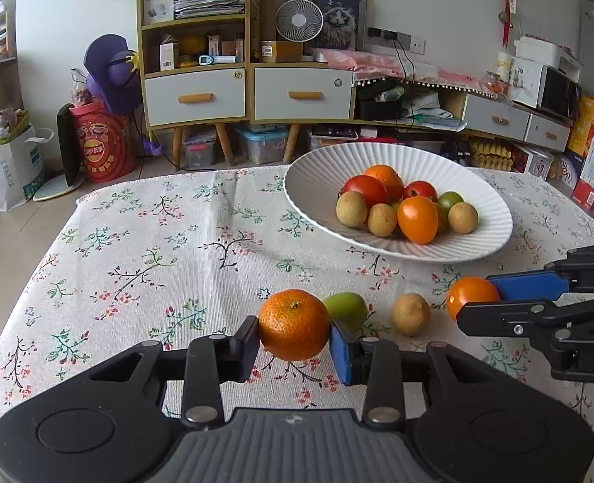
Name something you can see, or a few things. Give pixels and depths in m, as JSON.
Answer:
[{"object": "green fruit", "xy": [346, 306], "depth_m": 0.176}, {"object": "floral tablecloth", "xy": [157, 259], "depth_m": 0.237}, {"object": "small tangerine", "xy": [293, 324], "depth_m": 0.138}, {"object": "white ribbed plate", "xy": [489, 234], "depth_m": 0.218}, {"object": "tan longan", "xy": [410, 313], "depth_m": 0.177}]

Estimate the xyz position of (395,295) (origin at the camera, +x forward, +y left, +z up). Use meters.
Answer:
(0.210, -0.070, -0.038)

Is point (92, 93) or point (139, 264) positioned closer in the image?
point (139, 264)

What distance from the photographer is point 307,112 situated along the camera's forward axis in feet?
3.561

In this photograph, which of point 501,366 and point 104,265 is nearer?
point 501,366

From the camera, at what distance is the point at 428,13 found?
109.9cm

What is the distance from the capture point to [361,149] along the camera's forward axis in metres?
0.340

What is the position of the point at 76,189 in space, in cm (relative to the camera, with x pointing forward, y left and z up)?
(104.6, 92.4, 22.9)

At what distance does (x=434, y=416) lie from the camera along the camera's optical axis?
53mm

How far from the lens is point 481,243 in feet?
0.683

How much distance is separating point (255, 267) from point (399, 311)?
0.355 ft

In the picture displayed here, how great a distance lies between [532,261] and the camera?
0.837 ft

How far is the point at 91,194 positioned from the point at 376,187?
0.341m

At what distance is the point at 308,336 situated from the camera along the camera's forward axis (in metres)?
0.137

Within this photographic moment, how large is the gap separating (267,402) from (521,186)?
501mm

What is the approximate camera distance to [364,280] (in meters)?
0.221

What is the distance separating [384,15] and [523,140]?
0.968m

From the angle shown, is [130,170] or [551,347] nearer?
[551,347]
